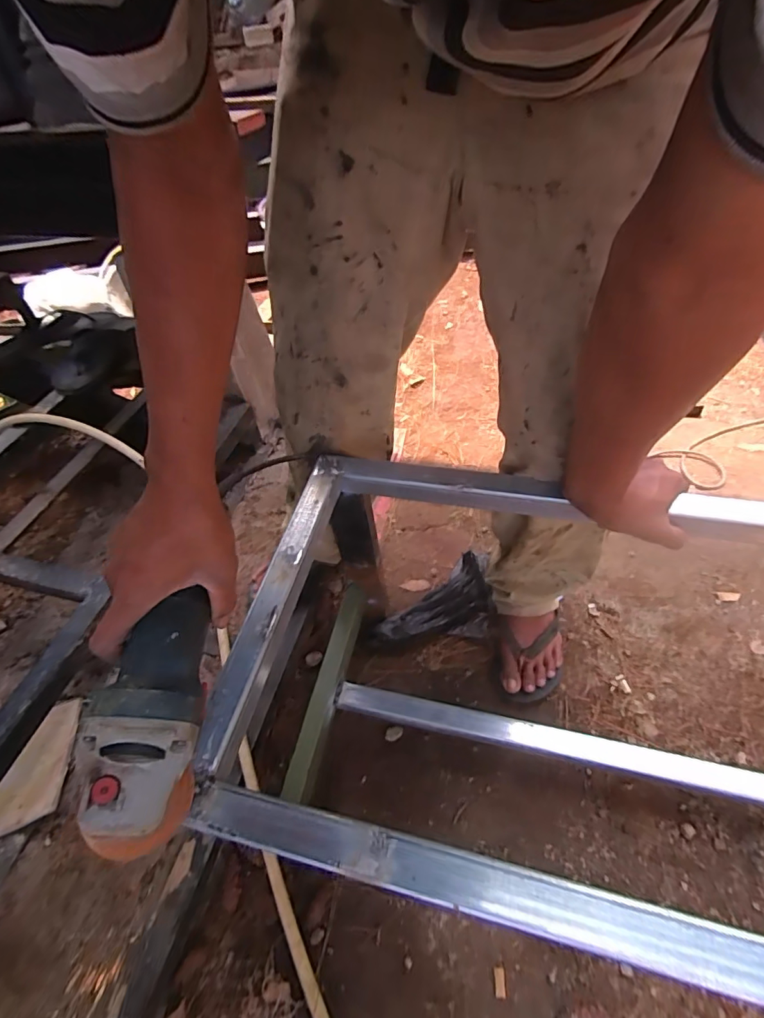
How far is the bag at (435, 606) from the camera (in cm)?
86.1
